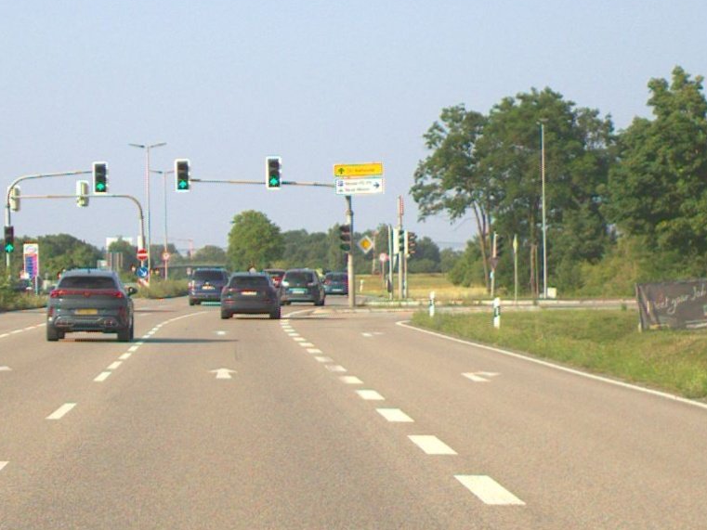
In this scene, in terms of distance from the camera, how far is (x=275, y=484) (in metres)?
22.3

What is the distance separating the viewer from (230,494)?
21.3 m

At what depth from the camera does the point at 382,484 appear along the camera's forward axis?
73.7ft

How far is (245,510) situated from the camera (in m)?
19.9

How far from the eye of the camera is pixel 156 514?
19516 millimetres

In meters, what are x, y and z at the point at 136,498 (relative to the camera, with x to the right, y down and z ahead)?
(-1.42, 1.52, 20.70)

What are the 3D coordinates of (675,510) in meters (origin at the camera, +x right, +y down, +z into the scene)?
(2.04, 1.55, 20.17)

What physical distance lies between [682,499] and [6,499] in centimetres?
451

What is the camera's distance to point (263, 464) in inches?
978

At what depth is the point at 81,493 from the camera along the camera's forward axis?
69.9ft

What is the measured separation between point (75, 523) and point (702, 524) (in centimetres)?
378

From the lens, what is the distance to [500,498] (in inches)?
824

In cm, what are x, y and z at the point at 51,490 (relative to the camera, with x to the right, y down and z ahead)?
(-205, 152, 2151)

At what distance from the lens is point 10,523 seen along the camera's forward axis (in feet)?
61.7

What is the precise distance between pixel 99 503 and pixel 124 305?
4859 centimetres
